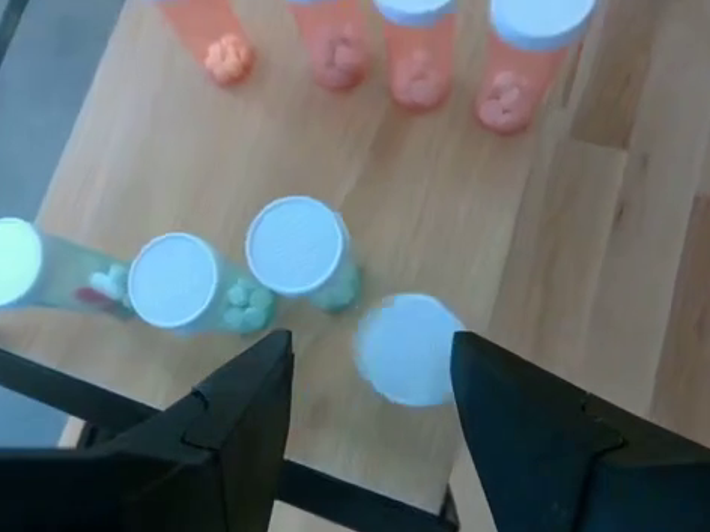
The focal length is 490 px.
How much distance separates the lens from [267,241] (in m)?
0.129

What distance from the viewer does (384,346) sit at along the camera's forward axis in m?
0.120

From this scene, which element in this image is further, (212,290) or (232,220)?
(232,220)

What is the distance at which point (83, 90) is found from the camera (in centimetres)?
143.0

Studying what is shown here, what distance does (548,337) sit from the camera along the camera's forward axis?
1.026 feet

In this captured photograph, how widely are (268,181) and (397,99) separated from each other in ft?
0.201

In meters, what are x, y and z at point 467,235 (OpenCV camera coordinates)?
(0.042, -0.012, 0.185)

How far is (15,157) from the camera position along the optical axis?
1.422 metres

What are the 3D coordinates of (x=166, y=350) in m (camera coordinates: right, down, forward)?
(-0.075, 0.034, 0.190)

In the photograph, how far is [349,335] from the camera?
18.4 cm

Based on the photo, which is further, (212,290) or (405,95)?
(405,95)

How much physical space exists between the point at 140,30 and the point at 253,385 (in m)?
0.213

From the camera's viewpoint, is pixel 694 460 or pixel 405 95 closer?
pixel 694 460

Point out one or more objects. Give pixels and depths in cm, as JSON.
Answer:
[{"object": "shelf", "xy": [446, 214], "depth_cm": 18.7}, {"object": "white-capped green bottle", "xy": [406, 349], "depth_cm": 11.9}]

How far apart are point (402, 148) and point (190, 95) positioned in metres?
0.098

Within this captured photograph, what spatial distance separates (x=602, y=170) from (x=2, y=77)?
1.803m

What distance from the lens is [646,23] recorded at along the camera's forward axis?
341 mm

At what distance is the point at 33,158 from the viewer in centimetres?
141.1
